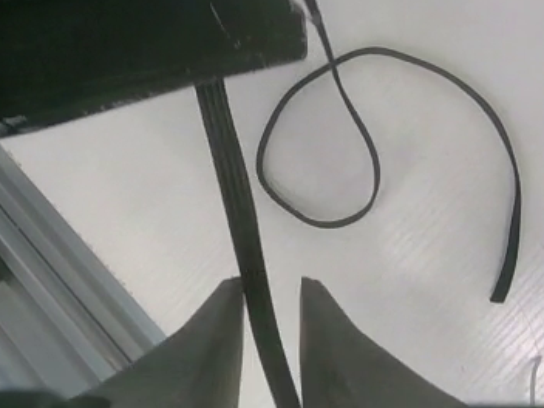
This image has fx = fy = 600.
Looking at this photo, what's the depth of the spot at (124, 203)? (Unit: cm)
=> 35.7 centimeters
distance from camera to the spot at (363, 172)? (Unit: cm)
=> 31.4 centimeters
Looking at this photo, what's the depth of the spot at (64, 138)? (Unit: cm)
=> 37.5 centimeters
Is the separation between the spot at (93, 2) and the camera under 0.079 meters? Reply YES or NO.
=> NO
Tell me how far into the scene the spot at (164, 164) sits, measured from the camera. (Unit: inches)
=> 13.8 inches
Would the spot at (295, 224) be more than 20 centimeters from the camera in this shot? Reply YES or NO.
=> YES
